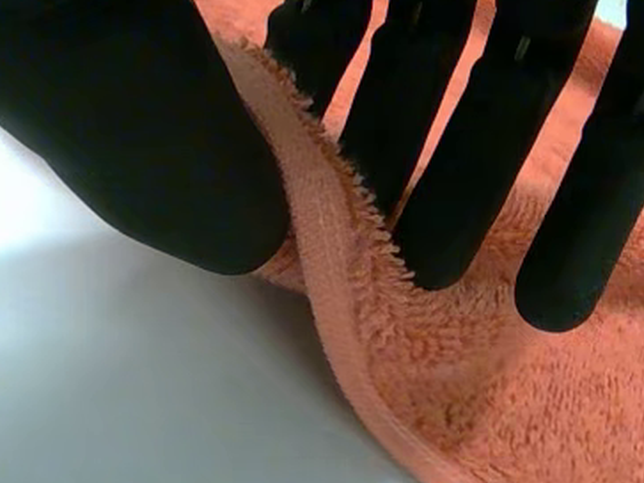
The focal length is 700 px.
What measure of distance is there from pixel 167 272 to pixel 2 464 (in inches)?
1.96

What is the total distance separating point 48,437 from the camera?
11.1cm

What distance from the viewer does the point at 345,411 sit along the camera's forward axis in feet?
0.458

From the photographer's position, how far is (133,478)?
11.2cm

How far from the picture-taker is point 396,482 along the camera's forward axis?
13.4 centimetres

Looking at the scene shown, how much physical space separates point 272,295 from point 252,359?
0.018 metres

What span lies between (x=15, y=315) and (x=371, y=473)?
0.235 ft

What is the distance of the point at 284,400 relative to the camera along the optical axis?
0.444ft

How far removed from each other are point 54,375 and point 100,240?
3.2 cm

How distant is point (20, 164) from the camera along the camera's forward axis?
0.144 meters

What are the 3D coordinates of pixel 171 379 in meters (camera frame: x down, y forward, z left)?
(0.025, 0.127, 0.028)

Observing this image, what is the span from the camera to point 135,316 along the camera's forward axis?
133 mm

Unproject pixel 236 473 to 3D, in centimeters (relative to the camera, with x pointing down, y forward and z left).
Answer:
(4.1, 12.1, 1.5)

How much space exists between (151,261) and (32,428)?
43mm

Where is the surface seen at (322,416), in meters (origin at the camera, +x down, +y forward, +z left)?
(0.035, 0.137, 0.000)

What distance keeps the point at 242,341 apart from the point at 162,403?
23mm

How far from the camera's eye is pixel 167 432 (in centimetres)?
12.0

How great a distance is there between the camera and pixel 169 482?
114 millimetres
